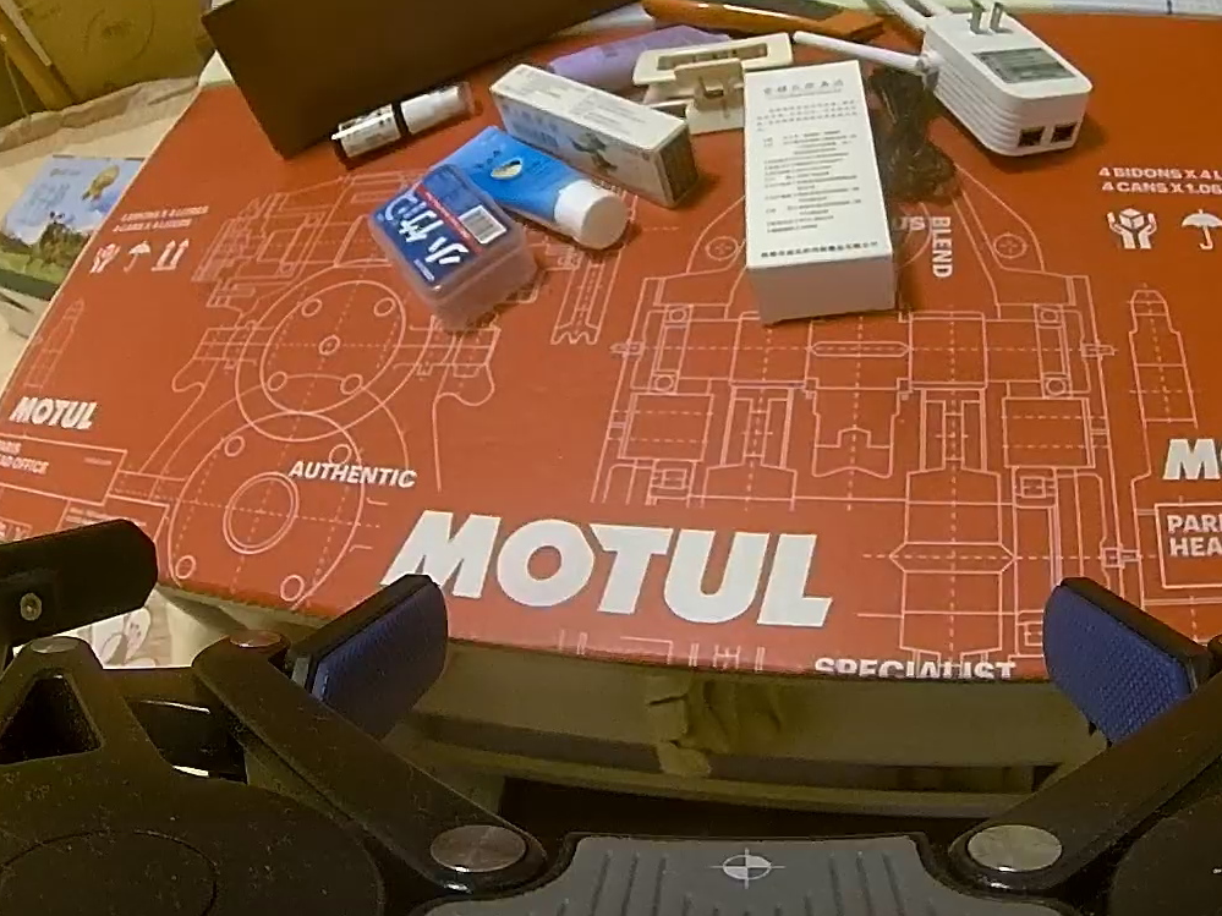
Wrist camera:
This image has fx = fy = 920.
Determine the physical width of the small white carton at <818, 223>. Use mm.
58 mm.

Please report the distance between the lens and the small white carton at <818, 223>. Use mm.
375 mm.

